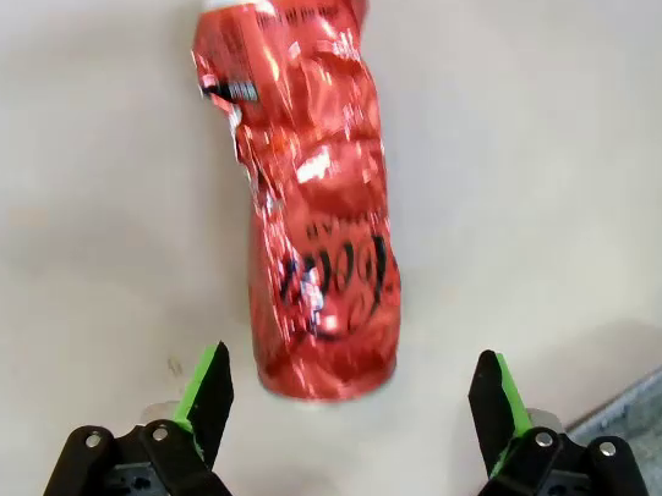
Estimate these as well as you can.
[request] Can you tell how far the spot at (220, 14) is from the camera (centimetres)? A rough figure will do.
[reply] 10
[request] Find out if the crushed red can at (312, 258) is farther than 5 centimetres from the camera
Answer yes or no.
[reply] yes
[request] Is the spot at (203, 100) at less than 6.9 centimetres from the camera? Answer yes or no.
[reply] no
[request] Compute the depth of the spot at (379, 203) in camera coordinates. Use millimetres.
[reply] 128
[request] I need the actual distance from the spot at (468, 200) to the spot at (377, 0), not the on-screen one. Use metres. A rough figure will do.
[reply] 0.09
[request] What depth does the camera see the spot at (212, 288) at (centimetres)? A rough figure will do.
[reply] 17
